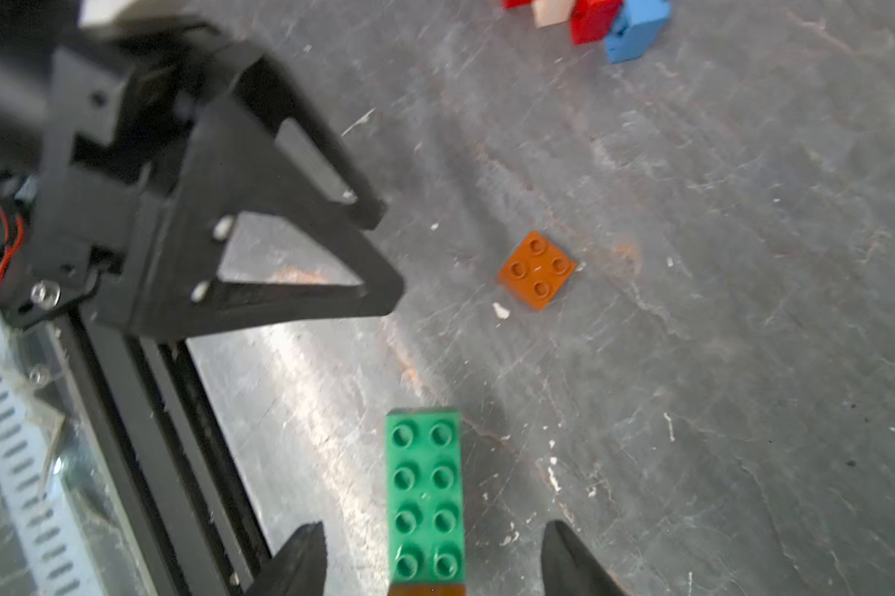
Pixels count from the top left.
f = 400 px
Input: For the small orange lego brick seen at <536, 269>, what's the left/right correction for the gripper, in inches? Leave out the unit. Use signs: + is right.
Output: 2.3
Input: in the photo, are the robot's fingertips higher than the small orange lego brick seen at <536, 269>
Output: no
